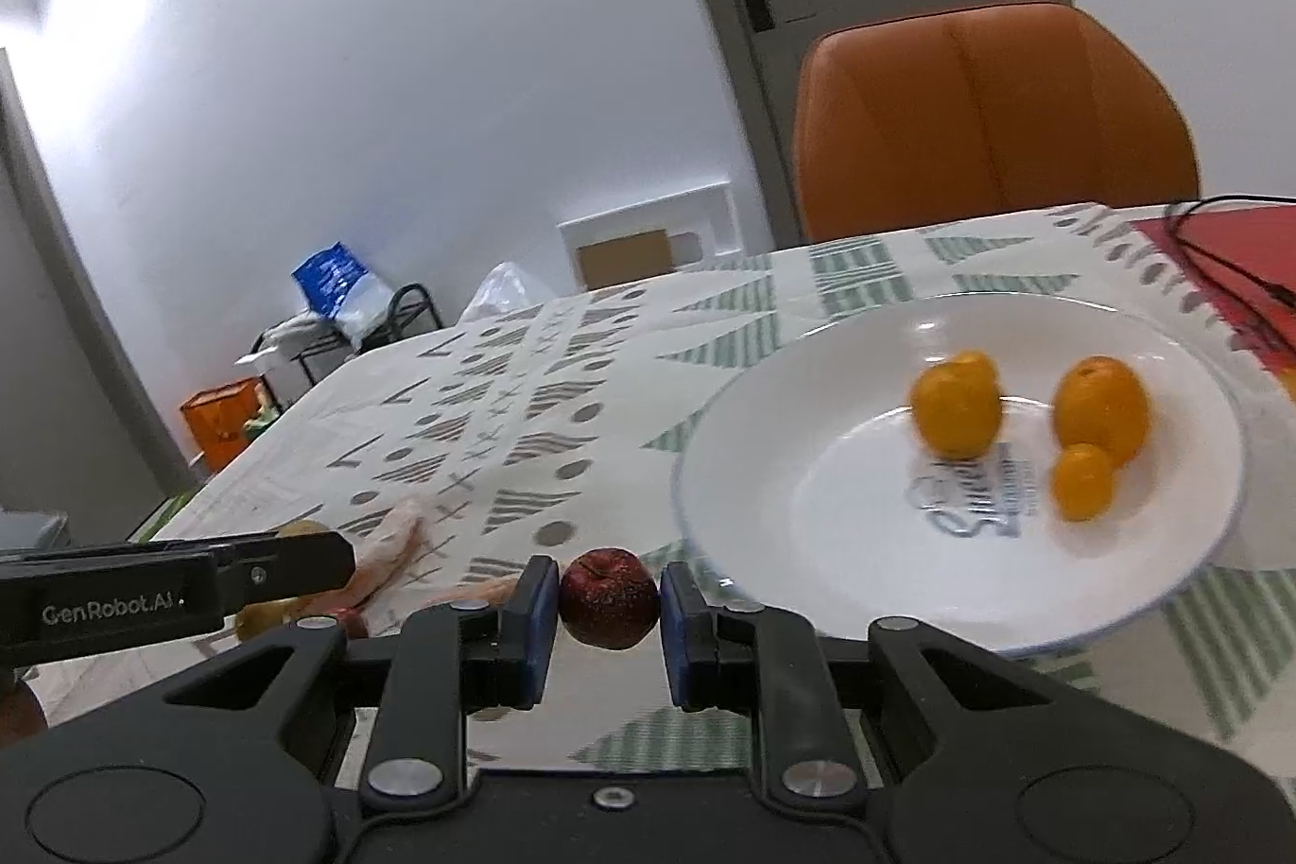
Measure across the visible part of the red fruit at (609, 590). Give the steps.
Actual size ≈ 1.9 cm
Opposite edges: (609, 547), (609, 649)
Size in pixels = 649 − 547 = 102 px
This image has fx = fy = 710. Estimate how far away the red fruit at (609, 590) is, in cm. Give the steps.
Depth = focal length × actual size / size in pixels = 710 × 1.9 / 102 = 13.2 cm
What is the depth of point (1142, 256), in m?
0.306
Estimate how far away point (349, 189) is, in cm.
189.6
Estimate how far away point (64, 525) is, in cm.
122.9
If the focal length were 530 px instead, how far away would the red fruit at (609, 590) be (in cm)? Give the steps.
Depth = focal length × actual size / size in pixels = 530 × 1.9 / 102 = 9.9 cm
